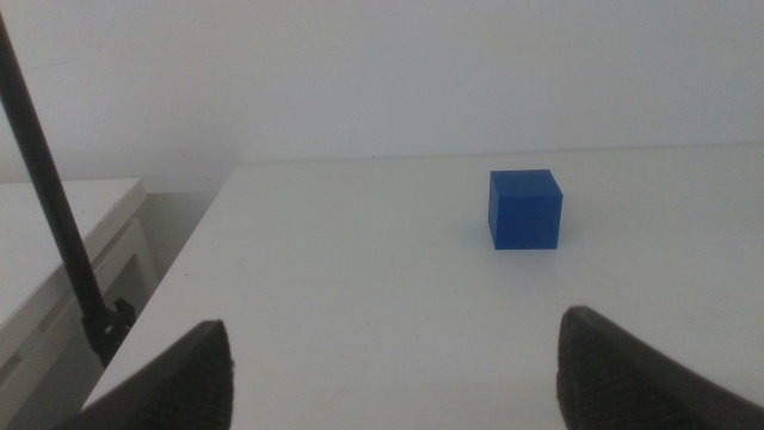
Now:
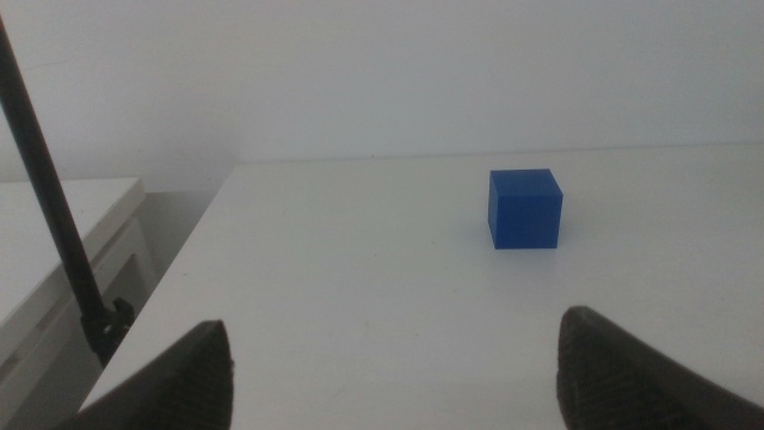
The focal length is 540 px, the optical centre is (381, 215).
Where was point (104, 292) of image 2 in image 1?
[105, 292]
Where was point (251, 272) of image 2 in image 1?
[251, 273]
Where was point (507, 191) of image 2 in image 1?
[508, 192]
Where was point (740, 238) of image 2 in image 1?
[740, 238]
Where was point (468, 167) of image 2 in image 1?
[468, 168]
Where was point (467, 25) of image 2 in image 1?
[467, 26]
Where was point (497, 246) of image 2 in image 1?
[497, 247]
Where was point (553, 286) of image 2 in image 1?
[553, 286]
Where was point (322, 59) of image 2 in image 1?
[323, 60]
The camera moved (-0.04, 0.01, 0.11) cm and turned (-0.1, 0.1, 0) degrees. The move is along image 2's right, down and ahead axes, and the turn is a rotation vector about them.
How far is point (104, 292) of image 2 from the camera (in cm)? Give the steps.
Same point in image 1: (105, 292)
Lens distortion: small
With the camera's turn undone = (105, 292) rotated by (0.1, -0.1, 0) degrees = (104, 291)
Parallax in y = 291 - 292 = -1 px, too small to triangulate
Estimated depth ≈ 56.8 cm
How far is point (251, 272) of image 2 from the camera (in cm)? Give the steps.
Same point in image 1: (251, 273)
Lens distortion: small
With the camera's turn undone = (251, 273) rotated by (0.1, -0.1, 0) degrees = (250, 272)
Parallax in x = 250 - 251 = -1 px, too small to triangulate
Estimated depth ≈ 45.3 cm
